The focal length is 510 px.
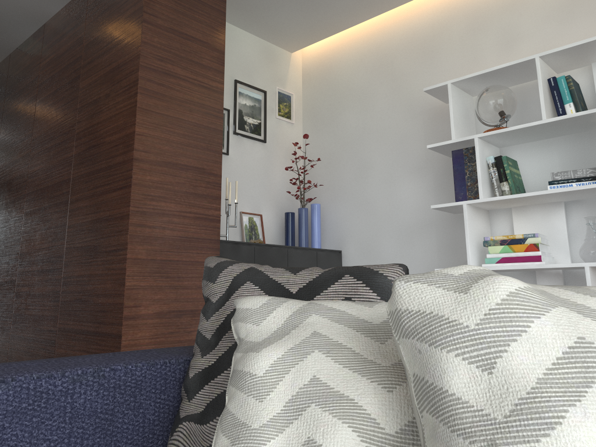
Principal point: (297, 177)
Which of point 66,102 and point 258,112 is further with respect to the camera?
point 258,112

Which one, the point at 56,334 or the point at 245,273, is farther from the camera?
the point at 56,334

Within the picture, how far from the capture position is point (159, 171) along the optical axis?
263 centimetres

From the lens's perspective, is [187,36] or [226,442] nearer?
[226,442]

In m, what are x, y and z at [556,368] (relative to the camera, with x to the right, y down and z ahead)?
(0.24, 0.18, 0.48)

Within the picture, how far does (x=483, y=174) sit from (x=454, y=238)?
0.53 metres

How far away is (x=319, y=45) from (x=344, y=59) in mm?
325

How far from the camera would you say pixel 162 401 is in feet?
2.94

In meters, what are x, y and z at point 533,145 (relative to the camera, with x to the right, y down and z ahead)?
(1.33, -0.18, 2.91)

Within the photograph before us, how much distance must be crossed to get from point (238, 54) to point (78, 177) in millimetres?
1487

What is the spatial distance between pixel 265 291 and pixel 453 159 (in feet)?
7.48

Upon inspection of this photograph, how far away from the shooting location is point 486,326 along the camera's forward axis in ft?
1.71

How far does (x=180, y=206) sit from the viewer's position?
2.69m

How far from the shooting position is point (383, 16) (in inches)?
150

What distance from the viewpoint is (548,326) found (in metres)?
0.51

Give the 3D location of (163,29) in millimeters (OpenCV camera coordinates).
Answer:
(-729, -805, 2792)

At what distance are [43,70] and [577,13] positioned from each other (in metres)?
3.42

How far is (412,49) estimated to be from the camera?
141 inches

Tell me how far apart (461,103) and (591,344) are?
272cm

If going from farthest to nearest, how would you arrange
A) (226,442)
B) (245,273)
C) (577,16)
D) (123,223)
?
(577,16) > (123,223) > (245,273) > (226,442)

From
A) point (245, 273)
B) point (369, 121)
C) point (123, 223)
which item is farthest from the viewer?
point (369, 121)

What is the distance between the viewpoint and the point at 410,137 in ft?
11.4

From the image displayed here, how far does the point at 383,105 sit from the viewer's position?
367cm
